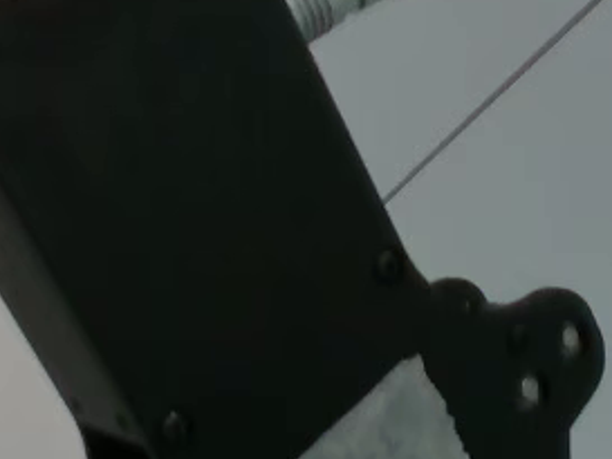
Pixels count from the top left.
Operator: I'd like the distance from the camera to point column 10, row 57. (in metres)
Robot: 0.101
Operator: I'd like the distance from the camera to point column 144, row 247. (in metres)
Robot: 0.108
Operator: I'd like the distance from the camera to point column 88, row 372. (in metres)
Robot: 0.110
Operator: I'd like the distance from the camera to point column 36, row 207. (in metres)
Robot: 0.103
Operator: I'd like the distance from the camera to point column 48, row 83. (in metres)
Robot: 0.103
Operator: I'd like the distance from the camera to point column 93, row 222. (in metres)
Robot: 0.106
